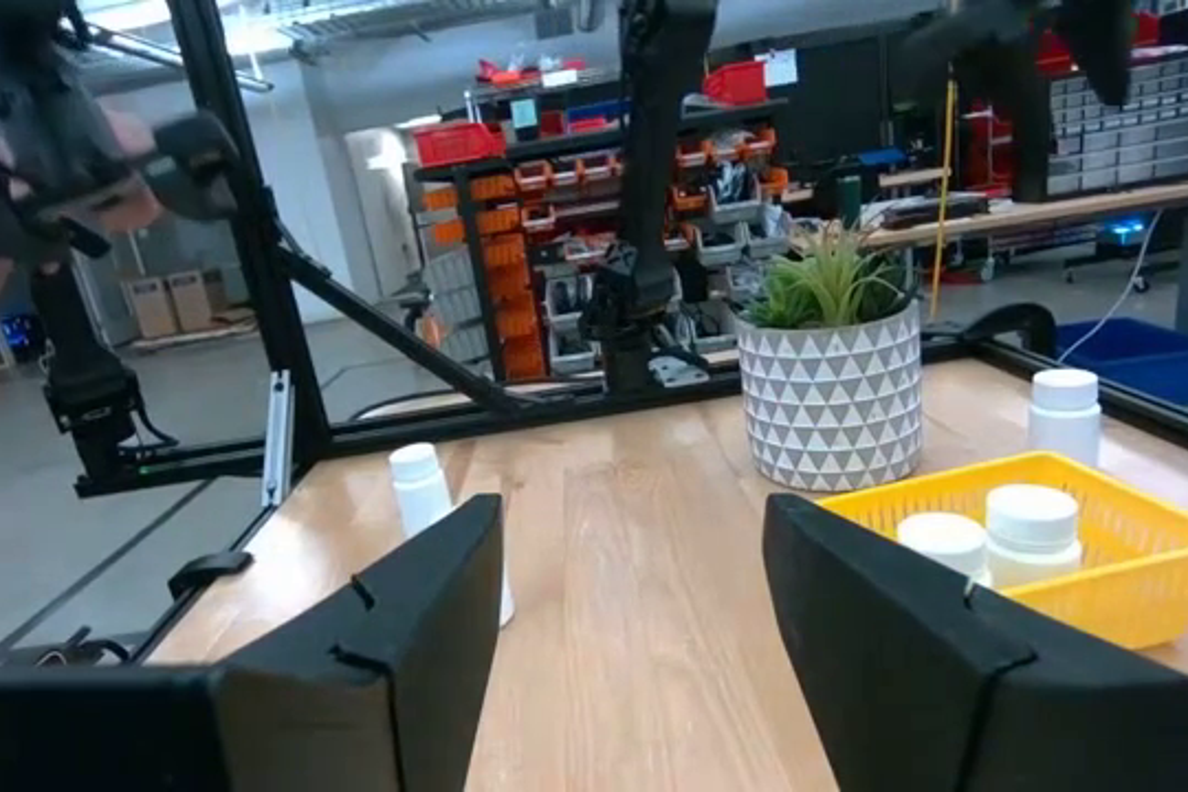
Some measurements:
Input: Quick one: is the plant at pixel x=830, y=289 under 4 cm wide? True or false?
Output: False.
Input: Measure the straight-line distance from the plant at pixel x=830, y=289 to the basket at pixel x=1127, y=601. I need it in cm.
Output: 26.0 cm.
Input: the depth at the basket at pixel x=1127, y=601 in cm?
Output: 31.3 cm.
